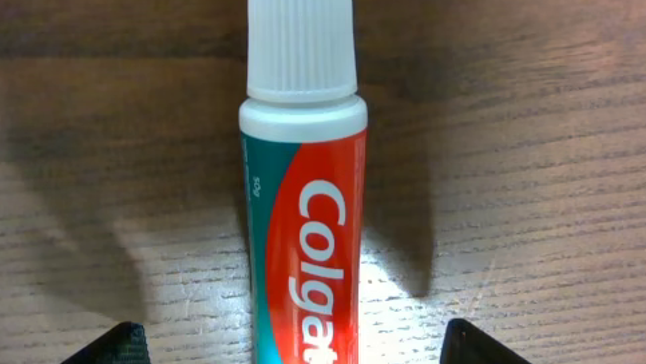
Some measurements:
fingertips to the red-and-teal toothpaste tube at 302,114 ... 0.05 metres.
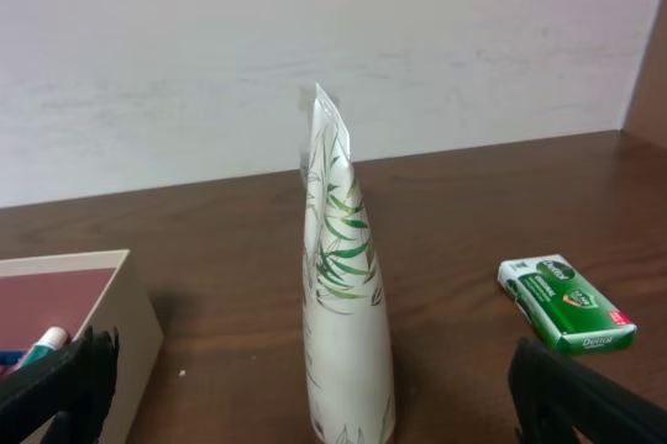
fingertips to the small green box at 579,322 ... 0.26 metres.
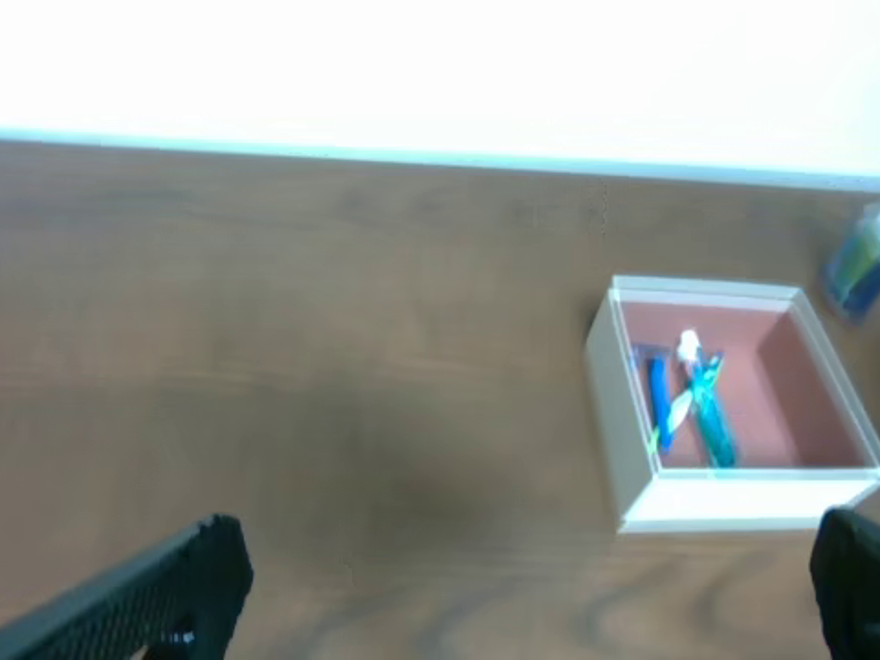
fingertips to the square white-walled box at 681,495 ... 0.37 metres.
